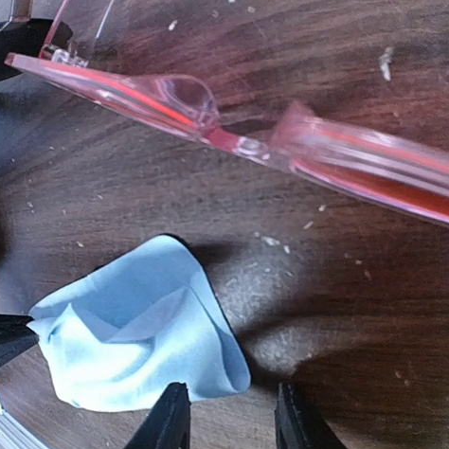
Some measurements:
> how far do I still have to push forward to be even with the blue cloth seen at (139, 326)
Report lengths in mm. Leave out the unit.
25
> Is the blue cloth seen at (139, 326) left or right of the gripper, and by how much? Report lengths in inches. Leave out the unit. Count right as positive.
-1.4
